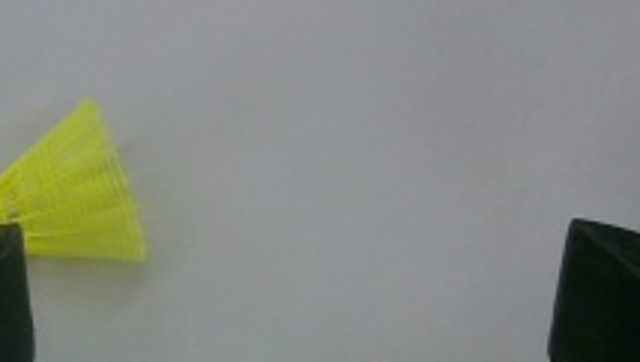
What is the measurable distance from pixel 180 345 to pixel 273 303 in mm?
44

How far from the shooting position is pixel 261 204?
0.958ft

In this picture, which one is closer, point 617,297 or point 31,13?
point 617,297

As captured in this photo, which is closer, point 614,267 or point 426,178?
point 614,267

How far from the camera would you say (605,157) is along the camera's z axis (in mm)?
373

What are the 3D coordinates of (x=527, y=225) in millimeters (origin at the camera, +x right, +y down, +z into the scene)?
(100, 23, 336)

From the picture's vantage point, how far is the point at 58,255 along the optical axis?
23.8cm

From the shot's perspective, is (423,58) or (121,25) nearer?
(121,25)

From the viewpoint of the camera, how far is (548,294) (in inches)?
12.64

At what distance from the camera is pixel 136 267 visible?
260mm

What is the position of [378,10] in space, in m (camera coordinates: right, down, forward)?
(0.030, -0.094, 0.372)

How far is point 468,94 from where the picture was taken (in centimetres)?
36.4

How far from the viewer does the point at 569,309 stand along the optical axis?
0.095 meters

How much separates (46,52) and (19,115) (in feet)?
0.118

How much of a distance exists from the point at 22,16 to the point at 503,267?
0.845 ft

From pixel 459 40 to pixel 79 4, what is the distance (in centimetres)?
20.6

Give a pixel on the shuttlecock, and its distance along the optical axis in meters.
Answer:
(58, 189), 0.216 meters

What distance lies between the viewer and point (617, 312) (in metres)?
0.086
